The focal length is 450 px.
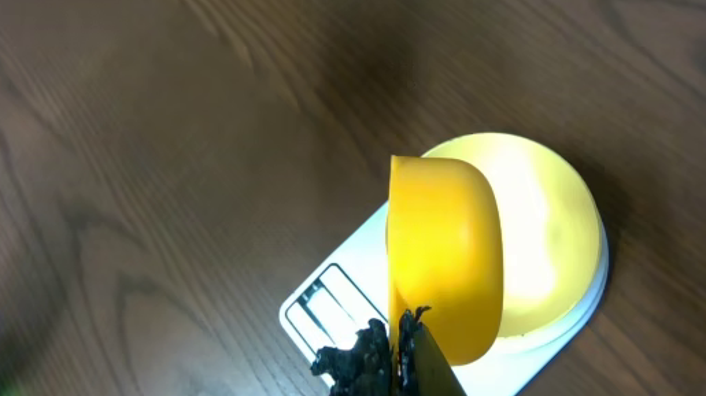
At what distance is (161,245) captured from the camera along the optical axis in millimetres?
398

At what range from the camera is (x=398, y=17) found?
41.2 cm

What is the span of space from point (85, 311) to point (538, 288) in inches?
14.63

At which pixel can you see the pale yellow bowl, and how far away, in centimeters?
(549,226), 26.7 centimeters

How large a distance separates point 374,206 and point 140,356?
0.23 m

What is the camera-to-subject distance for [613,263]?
0.30 m

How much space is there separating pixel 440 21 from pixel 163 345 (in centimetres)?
36.5

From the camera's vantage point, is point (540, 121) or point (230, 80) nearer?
point (540, 121)

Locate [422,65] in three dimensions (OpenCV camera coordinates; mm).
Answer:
(62, -117, 388)

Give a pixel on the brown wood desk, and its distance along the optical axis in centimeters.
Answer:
(152, 122), 44.6 centimeters

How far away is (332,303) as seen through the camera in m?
0.32

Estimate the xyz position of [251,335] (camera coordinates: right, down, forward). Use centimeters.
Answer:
(-7.8, 10.7, 35.0)

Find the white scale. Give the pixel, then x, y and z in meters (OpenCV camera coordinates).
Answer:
(324, 307), at (-0.020, 0.079, 0.323)

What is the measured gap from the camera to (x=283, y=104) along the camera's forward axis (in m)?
0.41

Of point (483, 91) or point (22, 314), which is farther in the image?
point (22, 314)

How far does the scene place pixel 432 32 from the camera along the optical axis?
1.301 ft

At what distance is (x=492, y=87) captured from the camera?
36.4 cm

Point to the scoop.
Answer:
[443, 255]

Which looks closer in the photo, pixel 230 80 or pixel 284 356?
pixel 284 356

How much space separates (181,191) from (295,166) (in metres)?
0.11

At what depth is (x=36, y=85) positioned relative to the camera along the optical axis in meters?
0.51
